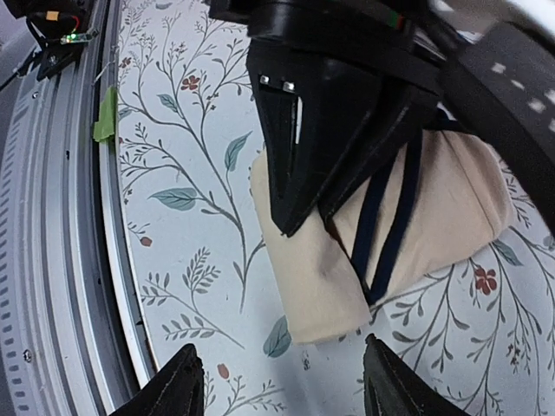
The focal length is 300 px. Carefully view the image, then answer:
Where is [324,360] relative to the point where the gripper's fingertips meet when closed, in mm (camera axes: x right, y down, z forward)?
(21, 24, 37)

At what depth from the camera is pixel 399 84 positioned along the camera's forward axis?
8.9cm

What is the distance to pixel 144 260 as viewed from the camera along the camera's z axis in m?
0.163

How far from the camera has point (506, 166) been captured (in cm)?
14.7

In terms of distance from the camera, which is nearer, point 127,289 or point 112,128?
point 127,289

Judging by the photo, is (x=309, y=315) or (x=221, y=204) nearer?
(x=309, y=315)

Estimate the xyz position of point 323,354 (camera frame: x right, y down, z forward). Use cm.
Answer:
(2.2, 7.2, 13.2)

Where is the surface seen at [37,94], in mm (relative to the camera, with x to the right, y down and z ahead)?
(-282, -130, 249)

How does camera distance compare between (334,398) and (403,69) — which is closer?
(403,69)

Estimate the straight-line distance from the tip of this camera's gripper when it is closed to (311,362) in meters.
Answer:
0.048

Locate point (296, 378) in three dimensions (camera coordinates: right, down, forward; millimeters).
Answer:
(9, 85, 130)

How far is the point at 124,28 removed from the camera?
25.8cm

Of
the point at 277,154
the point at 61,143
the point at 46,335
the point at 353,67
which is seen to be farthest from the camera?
the point at 61,143

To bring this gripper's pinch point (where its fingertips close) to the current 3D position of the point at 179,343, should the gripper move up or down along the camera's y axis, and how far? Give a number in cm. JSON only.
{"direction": "down", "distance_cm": 2.3}

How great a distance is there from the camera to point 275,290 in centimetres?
14.6

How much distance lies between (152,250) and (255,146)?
0.290ft

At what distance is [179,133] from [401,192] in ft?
0.472

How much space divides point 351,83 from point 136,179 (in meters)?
0.158

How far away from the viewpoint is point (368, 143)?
0.104 metres

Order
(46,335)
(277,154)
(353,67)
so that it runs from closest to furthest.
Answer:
(353,67) < (277,154) < (46,335)

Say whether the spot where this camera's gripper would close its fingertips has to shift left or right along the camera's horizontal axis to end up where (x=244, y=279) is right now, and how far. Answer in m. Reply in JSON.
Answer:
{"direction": "left", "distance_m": 0.019}

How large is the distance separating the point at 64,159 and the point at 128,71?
9.7 cm

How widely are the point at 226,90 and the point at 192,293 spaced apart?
0.136 m

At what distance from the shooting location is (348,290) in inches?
4.71

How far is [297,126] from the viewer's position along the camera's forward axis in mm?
126

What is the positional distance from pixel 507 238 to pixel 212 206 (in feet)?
0.567

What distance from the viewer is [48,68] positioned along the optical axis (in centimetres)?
25.3
